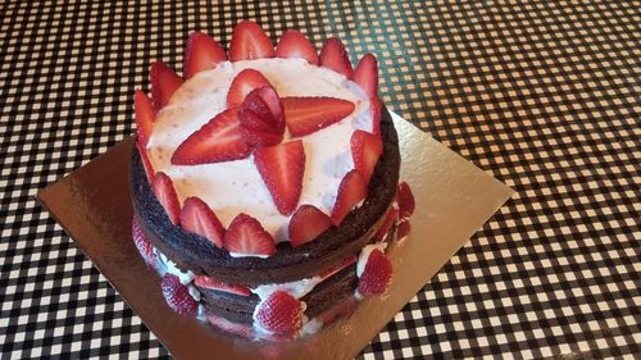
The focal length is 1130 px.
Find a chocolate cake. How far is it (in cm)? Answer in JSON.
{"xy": [266, 182], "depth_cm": 78.1}
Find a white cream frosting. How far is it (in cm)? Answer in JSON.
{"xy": [242, 172], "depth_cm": 79.2}
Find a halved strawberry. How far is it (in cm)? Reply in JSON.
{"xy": [214, 142], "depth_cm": 79.8}
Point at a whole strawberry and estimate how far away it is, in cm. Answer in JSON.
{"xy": [280, 313], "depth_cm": 80.6}
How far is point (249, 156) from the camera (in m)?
0.798
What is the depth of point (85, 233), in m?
0.889
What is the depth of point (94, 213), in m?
0.902
